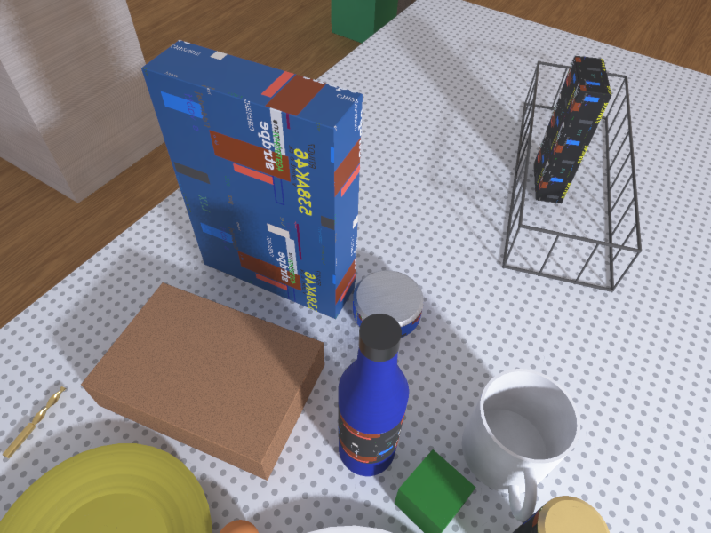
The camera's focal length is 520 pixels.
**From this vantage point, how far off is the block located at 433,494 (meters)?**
0.47

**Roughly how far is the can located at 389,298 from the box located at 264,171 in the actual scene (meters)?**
0.22

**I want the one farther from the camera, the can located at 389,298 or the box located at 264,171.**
can

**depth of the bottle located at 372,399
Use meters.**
0.41

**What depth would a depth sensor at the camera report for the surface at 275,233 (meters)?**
0.57

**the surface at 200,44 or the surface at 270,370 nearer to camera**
surface at 270,370

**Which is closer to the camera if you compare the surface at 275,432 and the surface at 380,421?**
surface at 380,421

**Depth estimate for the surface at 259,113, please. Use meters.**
0.45

